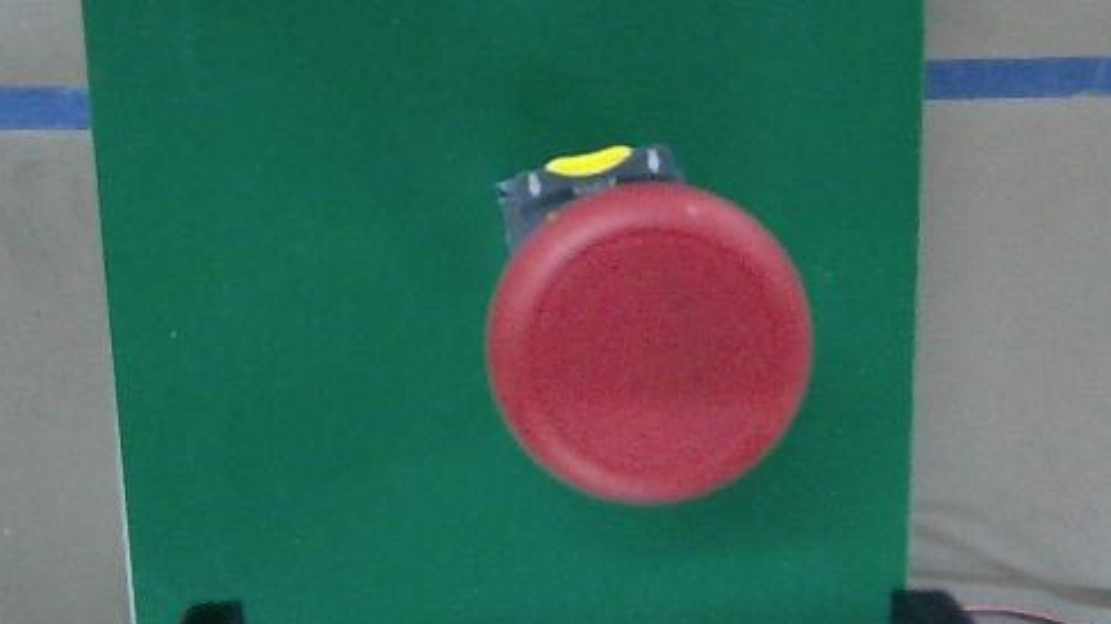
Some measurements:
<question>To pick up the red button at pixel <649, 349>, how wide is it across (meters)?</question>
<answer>It measures about 0.048 meters.</answer>
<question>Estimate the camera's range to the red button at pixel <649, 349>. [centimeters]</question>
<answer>It's about 15.2 centimeters away.</answer>
